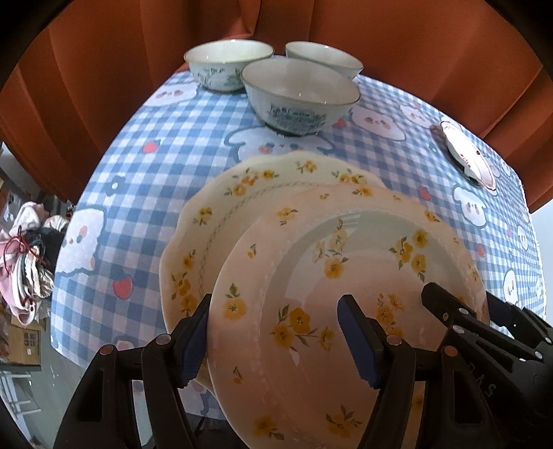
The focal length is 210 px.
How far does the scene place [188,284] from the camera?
132mm

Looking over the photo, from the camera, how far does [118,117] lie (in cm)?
38.3

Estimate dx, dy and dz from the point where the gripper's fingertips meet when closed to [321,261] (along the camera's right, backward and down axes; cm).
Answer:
(2.7, -0.1, -2.2)

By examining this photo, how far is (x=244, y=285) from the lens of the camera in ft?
0.34

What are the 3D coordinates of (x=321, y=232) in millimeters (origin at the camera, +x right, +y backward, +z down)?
(26, -127, -6)

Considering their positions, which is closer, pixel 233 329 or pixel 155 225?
pixel 233 329

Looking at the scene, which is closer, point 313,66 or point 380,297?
point 380,297

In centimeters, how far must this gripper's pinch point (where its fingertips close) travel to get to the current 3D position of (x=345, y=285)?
4.4

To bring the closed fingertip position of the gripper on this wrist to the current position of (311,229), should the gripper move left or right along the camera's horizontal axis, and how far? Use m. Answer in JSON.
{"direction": "right", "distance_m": 0.019}

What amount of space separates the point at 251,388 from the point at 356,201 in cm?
12.6

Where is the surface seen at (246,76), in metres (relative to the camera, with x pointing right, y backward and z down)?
(-0.033, -0.170, -0.170)

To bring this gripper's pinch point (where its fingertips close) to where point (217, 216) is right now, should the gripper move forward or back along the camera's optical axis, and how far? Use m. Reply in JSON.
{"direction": "forward", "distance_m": 0.024}

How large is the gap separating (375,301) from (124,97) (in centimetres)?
63.6

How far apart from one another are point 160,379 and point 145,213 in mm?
165

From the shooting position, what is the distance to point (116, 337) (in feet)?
0.42

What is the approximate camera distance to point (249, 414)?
0.238ft

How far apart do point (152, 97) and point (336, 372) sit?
1.370 ft

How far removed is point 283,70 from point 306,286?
0.800ft

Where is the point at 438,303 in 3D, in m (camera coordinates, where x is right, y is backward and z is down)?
(0.108, -0.110, 0.042)

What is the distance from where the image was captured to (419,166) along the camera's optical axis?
9.92 inches

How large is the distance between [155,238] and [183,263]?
5.8 cm

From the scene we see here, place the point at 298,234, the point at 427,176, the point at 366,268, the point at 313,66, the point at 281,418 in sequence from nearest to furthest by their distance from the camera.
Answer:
1. the point at 281,418
2. the point at 298,234
3. the point at 366,268
4. the point at 313,66
5. the point at 427,176

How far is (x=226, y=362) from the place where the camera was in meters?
0.08

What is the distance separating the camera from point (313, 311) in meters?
0.12

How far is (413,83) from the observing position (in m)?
0.33

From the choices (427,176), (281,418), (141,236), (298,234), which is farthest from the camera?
(427,176)
